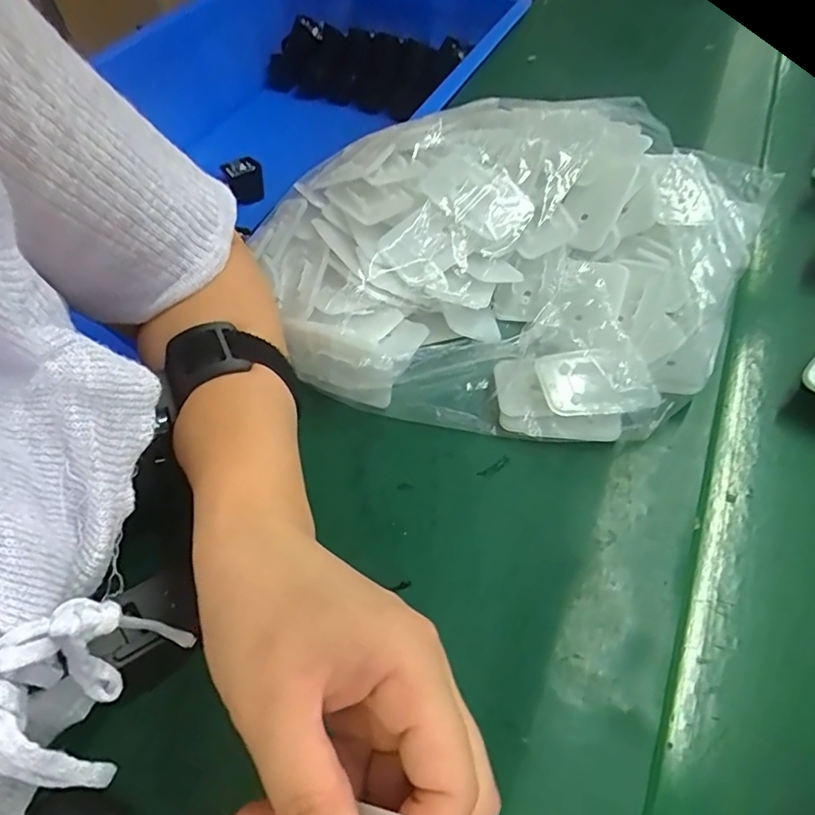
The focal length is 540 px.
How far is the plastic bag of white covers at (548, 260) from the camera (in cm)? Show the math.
Edges: (249, 240), (753, 240)
True size ≈ 33.0 cm
Size in the image = 753 − 249 = 504 px
Distance = focal length × true size ÷ size in the image = 540 × 33.0 ÷ 504 = 35.4 cm
